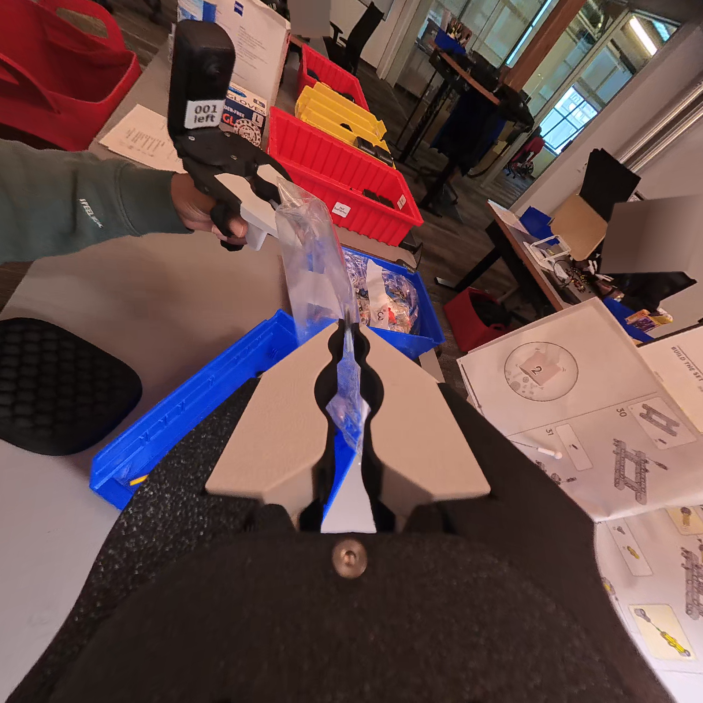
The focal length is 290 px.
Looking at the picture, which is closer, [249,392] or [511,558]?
[511,558]

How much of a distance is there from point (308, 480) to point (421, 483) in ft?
0.09

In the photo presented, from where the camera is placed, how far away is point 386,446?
0.242ft

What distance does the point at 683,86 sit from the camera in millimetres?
3423

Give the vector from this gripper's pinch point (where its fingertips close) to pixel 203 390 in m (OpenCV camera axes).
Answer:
(-0.191, 0.064, 0.227)

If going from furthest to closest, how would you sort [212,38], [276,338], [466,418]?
[276,338]
[212,38]
[466,418]

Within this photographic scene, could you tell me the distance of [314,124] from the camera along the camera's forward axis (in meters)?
0.89

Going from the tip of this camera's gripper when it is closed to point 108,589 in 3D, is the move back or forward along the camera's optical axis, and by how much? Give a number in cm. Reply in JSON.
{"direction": "back", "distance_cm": 10.4}

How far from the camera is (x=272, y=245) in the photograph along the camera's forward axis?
68.1 centimetres

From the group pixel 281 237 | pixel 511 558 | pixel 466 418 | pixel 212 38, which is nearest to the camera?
pixel 511 558

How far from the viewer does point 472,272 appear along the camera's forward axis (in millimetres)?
2471

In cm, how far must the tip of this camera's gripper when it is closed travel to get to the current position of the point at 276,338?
35.3

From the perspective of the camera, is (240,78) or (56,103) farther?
(240,78)

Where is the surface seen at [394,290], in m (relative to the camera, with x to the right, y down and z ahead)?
(0.096, -0.137, 0.665)

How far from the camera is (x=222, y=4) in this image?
753 millimetres

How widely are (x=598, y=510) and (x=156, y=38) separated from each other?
13.529 ft

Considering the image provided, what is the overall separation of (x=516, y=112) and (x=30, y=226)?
3.46 m

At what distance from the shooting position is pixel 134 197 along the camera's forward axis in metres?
0.33

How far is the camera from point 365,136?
102.6 cm

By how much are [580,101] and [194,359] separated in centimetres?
682.4

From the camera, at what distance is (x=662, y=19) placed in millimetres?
3372

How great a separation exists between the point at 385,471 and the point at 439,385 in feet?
0.12

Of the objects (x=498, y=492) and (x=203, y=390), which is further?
(x=203, y=390)

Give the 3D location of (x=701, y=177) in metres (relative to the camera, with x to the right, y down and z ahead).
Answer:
(3.909, -1.943, 3.292)

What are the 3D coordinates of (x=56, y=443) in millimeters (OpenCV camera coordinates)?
(-318, 99, 318)

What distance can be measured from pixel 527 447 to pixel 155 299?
1.938 feet

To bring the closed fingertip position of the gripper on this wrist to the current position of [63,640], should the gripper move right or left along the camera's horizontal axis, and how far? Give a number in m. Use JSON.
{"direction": "left", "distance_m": 0.043}
